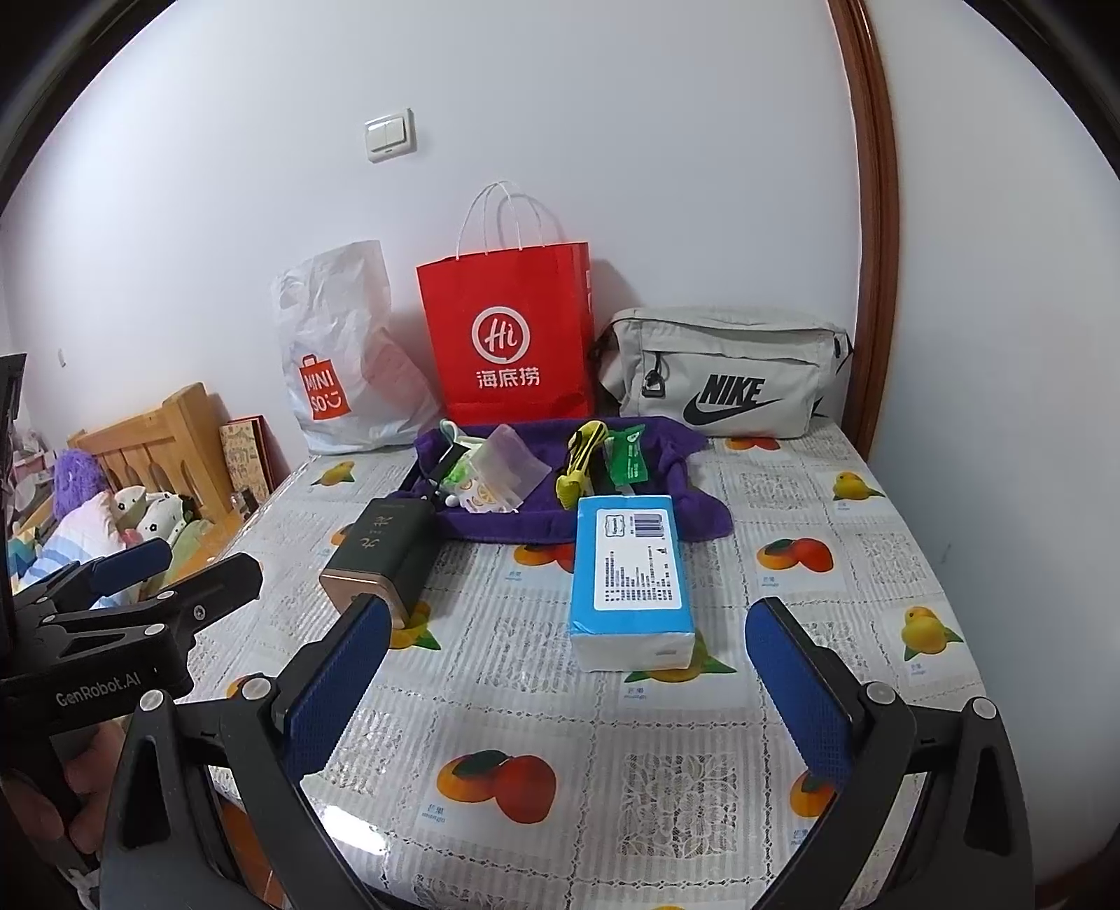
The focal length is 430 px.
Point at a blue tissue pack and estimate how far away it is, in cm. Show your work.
Position in the image: (632, 579)
Endpoints: (572, 583), (687, 583)
Apparent size = 687 - 572 = 115 px
Actual size ~ 8.8 cm
Depth = focal length * actual size / apparent size = 430 * 8.8 / 115 = 32.9 cm
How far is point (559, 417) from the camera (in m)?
0.636
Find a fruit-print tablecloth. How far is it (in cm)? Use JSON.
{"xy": [665, 770], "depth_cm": 23.9}
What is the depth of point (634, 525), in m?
0.369
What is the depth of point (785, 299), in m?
0.617
